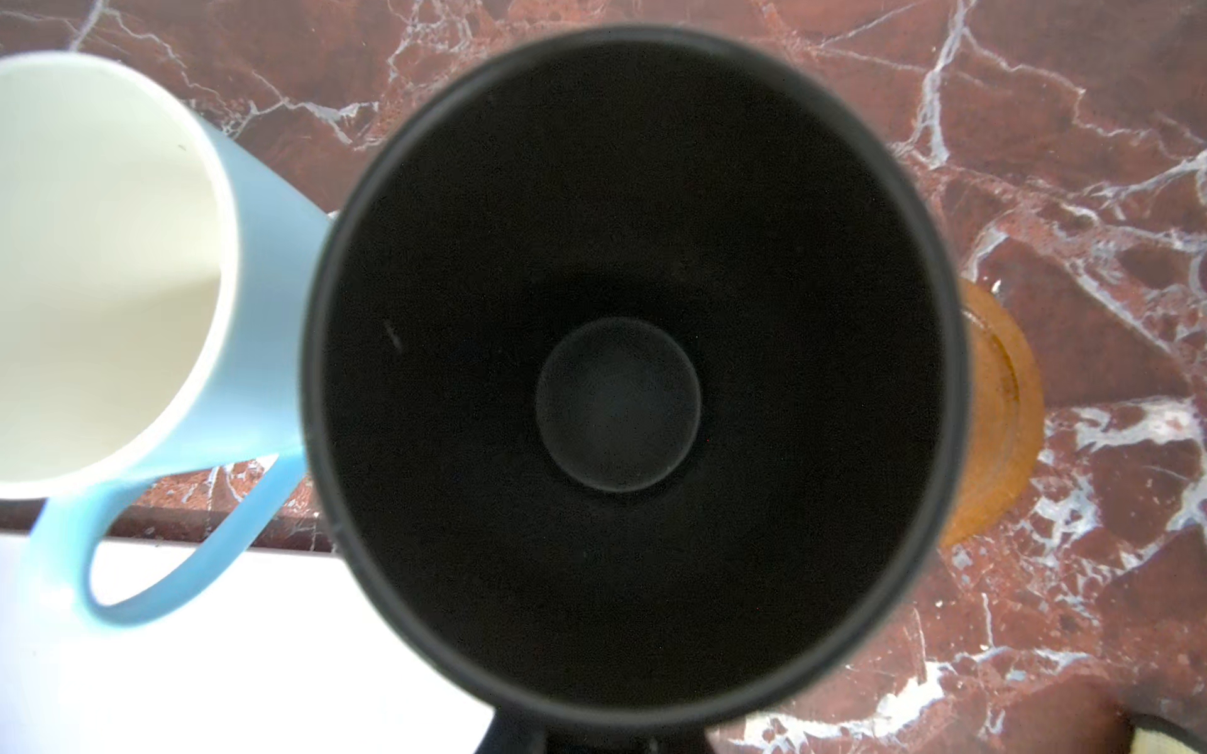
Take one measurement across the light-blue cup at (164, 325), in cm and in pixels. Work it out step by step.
True size ≈ 11.5 cm
Endpoints: (164, 90), (164, 614)
Size in the image = 614 - 90 = 524 px
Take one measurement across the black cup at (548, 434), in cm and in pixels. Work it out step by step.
True size ≈ 8.7 cm
Endpoints: (347, 561), (920, 202)
Size in the image = √((920 - 347)² + (561 - 202)²) = 676 px
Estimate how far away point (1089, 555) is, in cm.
17.6
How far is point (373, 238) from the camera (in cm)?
6.4
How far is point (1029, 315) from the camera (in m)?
0.183
